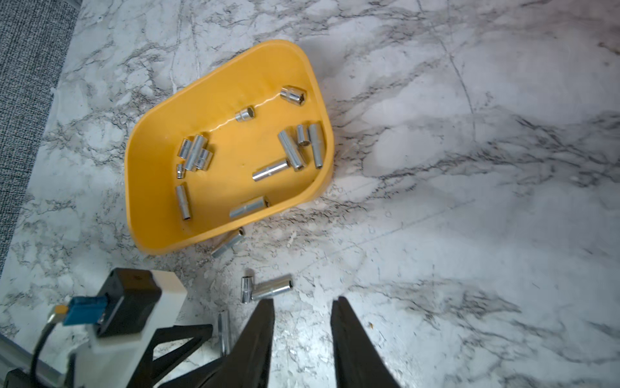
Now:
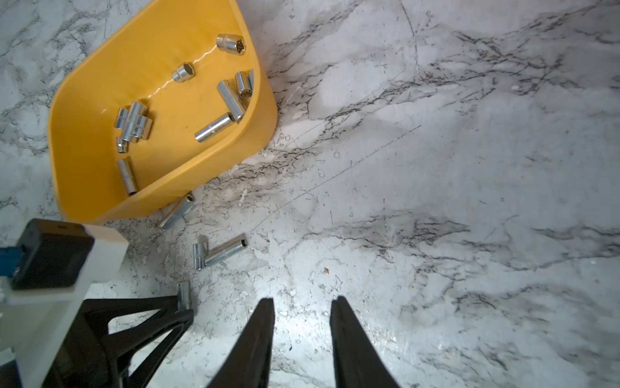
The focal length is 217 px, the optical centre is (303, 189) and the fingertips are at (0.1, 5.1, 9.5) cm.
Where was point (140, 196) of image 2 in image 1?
[205, 236]
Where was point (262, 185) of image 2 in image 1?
[312, 230]
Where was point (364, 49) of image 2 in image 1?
[421, 118]
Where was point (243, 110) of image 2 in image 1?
[301, 160]
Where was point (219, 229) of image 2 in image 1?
[266, 266]
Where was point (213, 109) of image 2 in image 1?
[271, 152]
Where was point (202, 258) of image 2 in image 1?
[249, 292]
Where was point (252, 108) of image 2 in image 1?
[325, 170]
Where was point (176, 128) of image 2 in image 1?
[233, 163]
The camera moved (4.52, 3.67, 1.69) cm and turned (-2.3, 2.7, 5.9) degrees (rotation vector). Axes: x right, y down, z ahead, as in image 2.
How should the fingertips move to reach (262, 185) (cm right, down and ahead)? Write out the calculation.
In image 1: (312, 230)
Lens distortion: small
With the camera's turn undone = (312, 230) rotated by (2.3, -2.7, -5.9) degrees = (305, 220)
Shift in x = 305 - 262 = 43 px
Pixels from centre = 305 - 303 = 2 px
Depth = (focal length * move right - pixels from centre * move ahead) / shift = (217 * 4.52 - 2 * 1.69) / 43 = (980.84 - 3.38) / 43 = 977.46 / 43 = 22.7 cm
Right of the camera = (x - centre x) * depth / focal length = (262 - 303) * 22.7 / 217 = -4.3 cm
Down from the camera = (y - centre y) * depth / focal length = (185 - 189) * 22.7 / 217 = -0.4 cm
From the fingertips = (right, down, depth) - fingertips = (-4.3, -0.4, 22.7) - (0.1, 5.1, 9.5) = (-4.4, -5.5, 13.2) cm
Between the fingers? no
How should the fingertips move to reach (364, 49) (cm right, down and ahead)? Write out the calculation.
In image 1: (421, 118)
Lens distortion: small, but non-square pixels can throw off triangulation
Depth by eye ~ 21.0 cm
Right of the camera ~ 5.9 cm
Down from the camera ~ -12.5 cm
From the fingertips = (right, down, depth) - fingertips = (5.9, -12.5, 21.0) - (0.1, 5.1, 9.5) = (5.8, -17.6, 11.5) cm
Between the fingers? no
